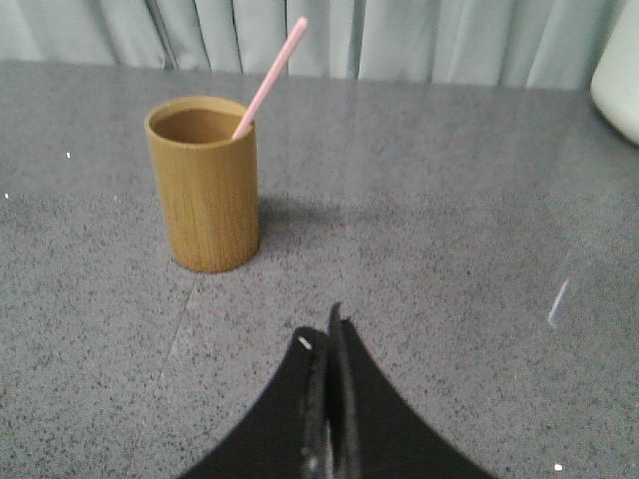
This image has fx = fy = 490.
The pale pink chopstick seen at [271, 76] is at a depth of 33.9 cm.
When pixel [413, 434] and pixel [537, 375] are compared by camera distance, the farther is pixel [537, 375].
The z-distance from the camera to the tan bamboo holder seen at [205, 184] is 36.6 cm.
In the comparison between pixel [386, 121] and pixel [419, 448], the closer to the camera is pixel [419, 448].
